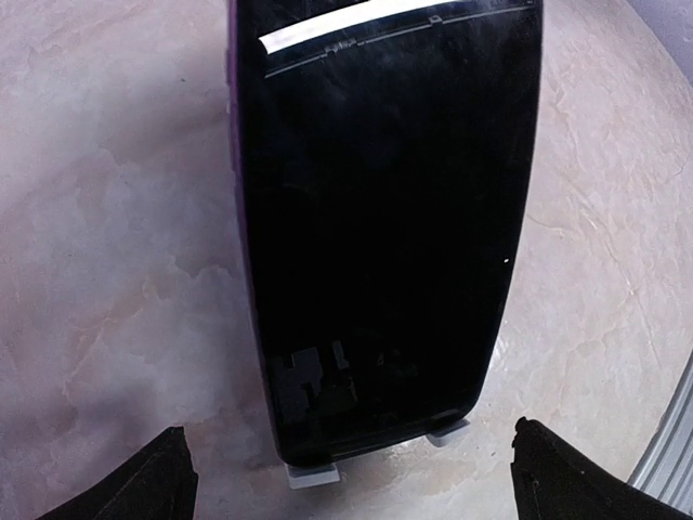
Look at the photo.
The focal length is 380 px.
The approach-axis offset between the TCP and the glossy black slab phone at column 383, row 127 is 14 millimetres.
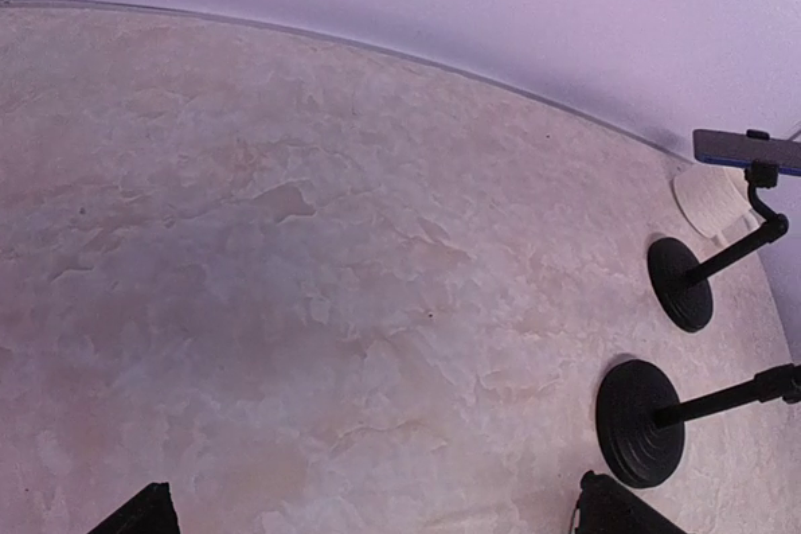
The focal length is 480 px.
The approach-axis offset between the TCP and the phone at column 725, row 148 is 289 millimetres.
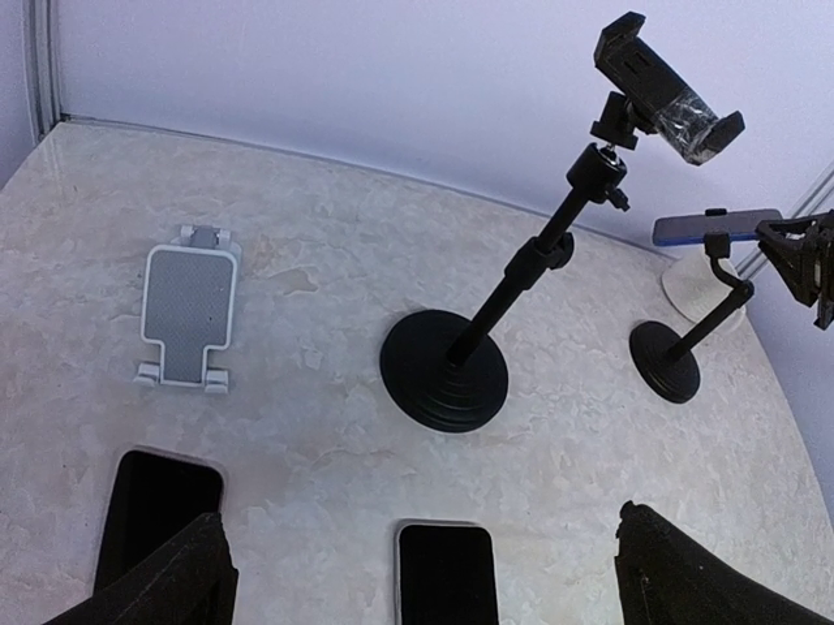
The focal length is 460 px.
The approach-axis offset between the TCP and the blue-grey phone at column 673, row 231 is 353 millimetres.
